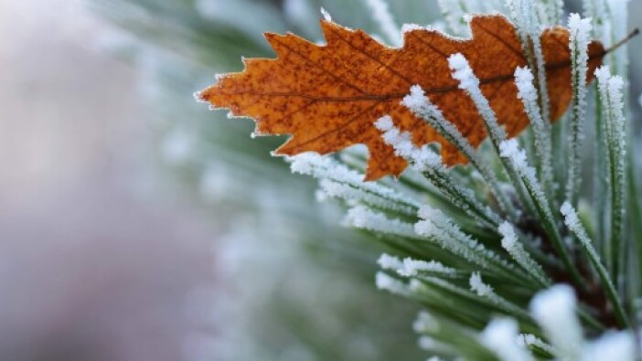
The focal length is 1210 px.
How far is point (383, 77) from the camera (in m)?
0.243
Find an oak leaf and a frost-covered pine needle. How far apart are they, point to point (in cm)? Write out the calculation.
Oak leaf: at (381, 80), depth ~ 24.3 cm
Frost-covered pine needle: at (577, 100), depth ~ 24.3 cm
Difference in the image plane ~ 3.9 cm
Depth difference = 24.3 - 24.3 = 0.0 cm
Total distance = sqrt(difference in the image plane**2 + depth difference**2) = sqrt(3.9**2 + 0.0**2) = 3.9 cm
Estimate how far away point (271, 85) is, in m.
0.239
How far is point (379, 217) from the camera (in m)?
0.253
